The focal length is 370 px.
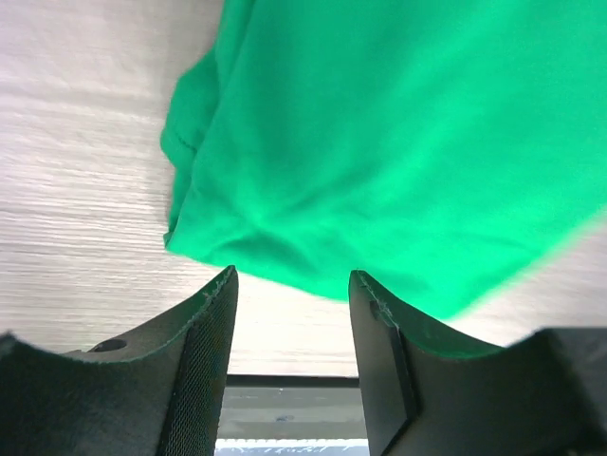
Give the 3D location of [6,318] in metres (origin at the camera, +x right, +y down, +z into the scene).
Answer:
(-0.204, 0.060, 0.251)

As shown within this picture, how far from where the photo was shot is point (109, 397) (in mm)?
51

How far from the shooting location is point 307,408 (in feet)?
1.180

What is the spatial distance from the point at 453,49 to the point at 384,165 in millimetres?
56

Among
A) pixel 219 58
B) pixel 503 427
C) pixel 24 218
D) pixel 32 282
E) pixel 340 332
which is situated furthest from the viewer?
pixel 340 332

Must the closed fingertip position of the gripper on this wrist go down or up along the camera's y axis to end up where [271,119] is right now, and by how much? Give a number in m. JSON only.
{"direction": "up", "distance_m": 0.068}

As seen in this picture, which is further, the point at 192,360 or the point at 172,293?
the point at 172,293

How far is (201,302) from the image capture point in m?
0.105

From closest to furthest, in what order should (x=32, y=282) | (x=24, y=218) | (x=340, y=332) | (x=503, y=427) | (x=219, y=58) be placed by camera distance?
(x=503, y=427) < (x=219, y=58) < (x=24, y=218) < (x=32, y=282) < (x=340, y=332)

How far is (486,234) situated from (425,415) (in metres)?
0.177

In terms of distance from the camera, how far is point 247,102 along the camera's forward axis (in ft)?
0.524

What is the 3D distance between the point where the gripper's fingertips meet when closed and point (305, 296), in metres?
0.111

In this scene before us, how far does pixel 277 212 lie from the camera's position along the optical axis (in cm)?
19.2

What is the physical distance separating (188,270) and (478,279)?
189 mm

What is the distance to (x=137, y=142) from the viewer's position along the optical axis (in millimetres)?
176

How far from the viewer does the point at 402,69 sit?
0.154m

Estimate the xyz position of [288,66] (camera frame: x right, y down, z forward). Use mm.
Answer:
(-6, -67, 151)

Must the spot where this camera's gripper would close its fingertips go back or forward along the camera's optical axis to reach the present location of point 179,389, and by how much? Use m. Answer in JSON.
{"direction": "back", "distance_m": 0.076}

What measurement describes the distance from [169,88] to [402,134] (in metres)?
0.107

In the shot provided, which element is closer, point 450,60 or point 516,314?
point 450,60

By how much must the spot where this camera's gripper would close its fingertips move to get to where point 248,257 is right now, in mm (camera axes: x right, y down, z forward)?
(-28, -3, 60)

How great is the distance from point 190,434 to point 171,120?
134 mm

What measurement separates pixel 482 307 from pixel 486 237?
8.5cm

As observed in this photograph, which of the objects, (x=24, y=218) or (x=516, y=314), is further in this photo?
(x=516, y=314)

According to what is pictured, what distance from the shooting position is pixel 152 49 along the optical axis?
151mm

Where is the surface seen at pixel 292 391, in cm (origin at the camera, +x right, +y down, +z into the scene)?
(-1.1, 14.8, 34.0)

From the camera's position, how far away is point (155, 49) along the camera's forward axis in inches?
5.95
